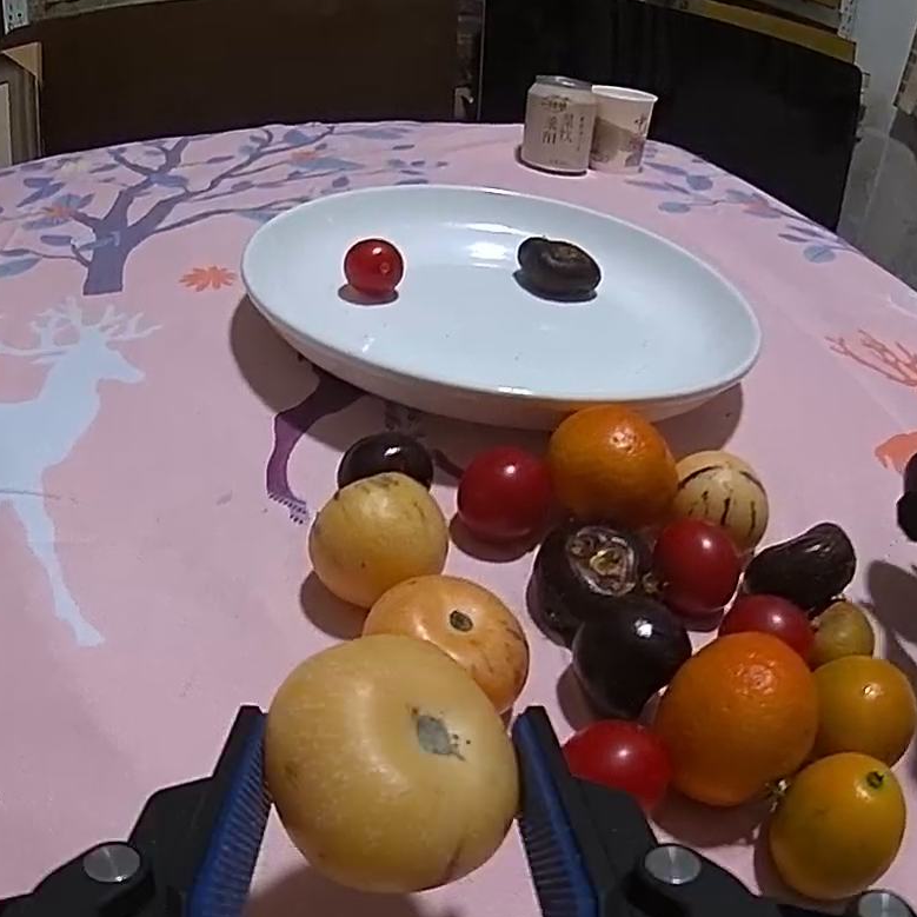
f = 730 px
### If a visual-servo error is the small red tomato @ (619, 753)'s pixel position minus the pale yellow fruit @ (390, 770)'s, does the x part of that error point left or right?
right

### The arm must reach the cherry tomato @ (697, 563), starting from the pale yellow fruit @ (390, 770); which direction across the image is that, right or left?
right

